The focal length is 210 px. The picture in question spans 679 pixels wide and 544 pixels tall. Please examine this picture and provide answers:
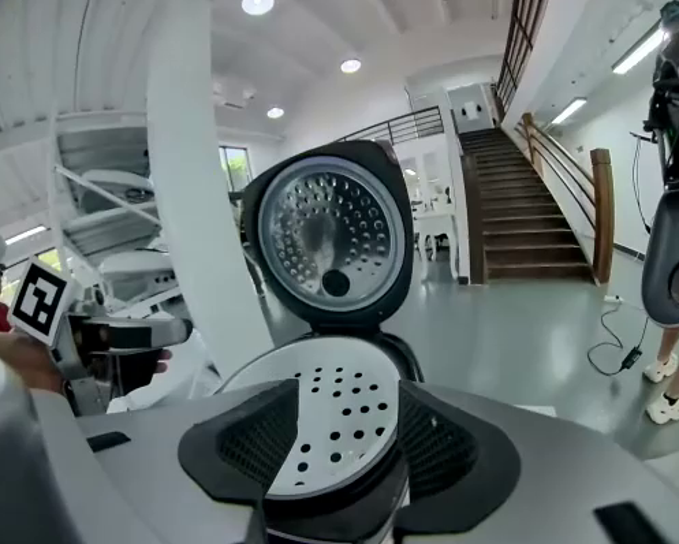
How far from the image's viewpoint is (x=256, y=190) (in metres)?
0.289

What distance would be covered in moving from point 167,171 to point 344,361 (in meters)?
0.876

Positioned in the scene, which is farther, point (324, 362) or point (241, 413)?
point (324, 362)

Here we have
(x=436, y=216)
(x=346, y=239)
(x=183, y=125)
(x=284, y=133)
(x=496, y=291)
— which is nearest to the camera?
(x=346, y=239)

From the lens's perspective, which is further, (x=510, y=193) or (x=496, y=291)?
(x=510, y=193)

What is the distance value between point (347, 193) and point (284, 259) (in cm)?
15.2

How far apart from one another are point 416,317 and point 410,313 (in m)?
0.092

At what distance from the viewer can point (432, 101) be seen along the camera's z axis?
4164mm

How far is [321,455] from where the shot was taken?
166 mm

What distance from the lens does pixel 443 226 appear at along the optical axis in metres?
2.126

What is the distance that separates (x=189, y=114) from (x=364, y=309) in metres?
1.009

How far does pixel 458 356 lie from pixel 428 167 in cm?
496.5

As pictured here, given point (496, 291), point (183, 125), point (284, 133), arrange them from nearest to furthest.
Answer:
point (183, 125) → point (496, 291) → point (284, 133)

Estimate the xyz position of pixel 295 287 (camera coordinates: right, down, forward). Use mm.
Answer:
(-75, 27, 348)

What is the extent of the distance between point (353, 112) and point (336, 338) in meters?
6.554

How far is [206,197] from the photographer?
2.371ft

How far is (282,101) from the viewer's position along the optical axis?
5339 mm

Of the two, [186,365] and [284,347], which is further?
[186,365]

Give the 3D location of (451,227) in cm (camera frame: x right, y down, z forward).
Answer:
(122.3, -49.6, 206.8)

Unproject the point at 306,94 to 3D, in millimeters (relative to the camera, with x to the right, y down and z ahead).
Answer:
(-991, -5279, 5063)

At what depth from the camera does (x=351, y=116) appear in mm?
5051

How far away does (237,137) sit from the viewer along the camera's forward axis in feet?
17.192

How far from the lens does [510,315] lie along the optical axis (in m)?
1.338
